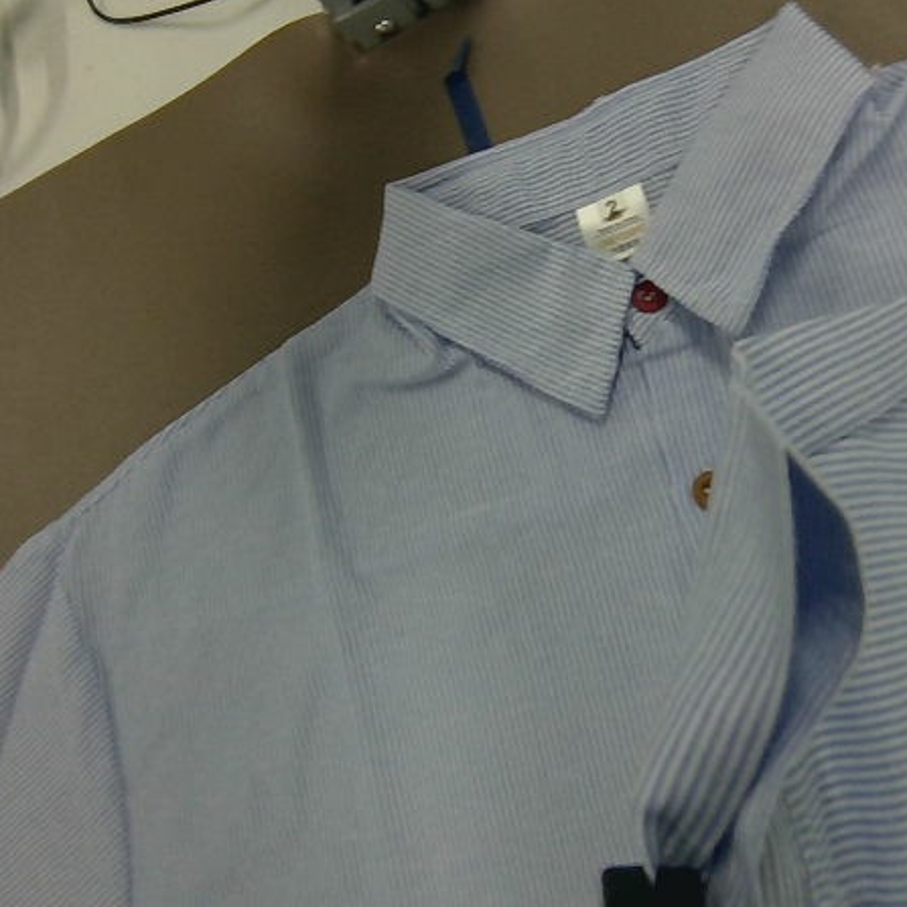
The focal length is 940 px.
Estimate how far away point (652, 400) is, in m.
0.322
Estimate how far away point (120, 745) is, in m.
0.368
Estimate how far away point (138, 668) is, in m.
0.372
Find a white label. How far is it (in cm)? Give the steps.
Position in the image: (615, 222)
Edges: (585, 241), (648, 213)
Apparent size = sqrt((648 - 585)^2 + (241 - 213)^2) = 69 px
True size ≈ 2.5 cm
Distance from the camera = focal length * true size / apparent size = 940 * 2.5 / 69 = 34.1 cm
